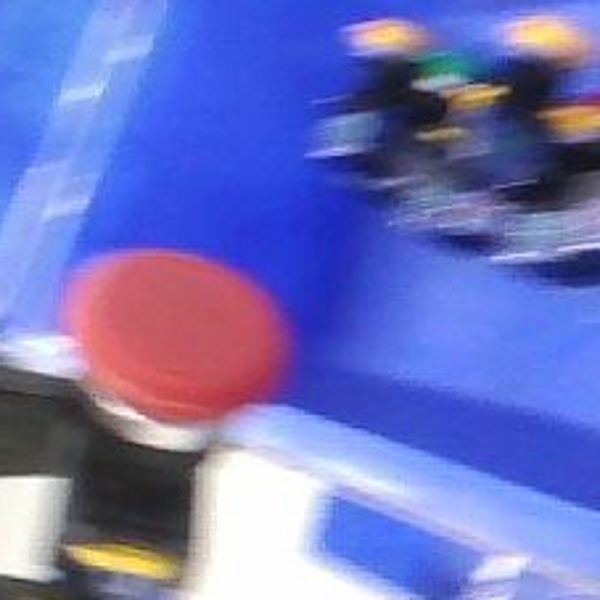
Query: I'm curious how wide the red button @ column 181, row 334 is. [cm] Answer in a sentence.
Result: The width of the red button @ column 181, row 334 is 3.8 centimeters.
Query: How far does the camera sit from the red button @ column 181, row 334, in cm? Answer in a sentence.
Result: In camera coordinates, the red button @ column 181, row 334 has a depth of 21.5 centimeters.
